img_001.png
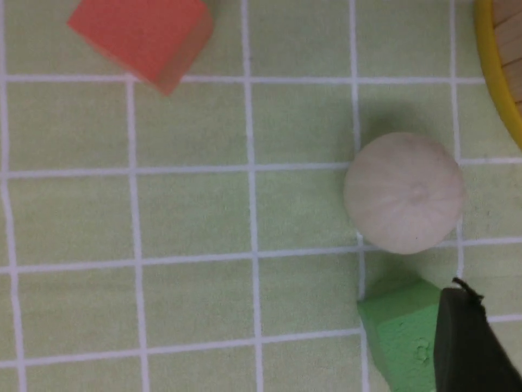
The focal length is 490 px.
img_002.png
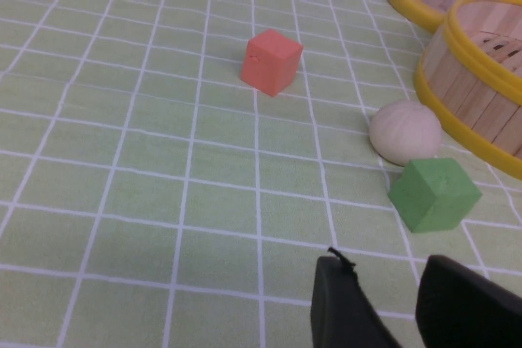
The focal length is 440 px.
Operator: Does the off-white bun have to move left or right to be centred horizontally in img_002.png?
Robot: Left
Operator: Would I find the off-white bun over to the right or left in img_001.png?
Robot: Right
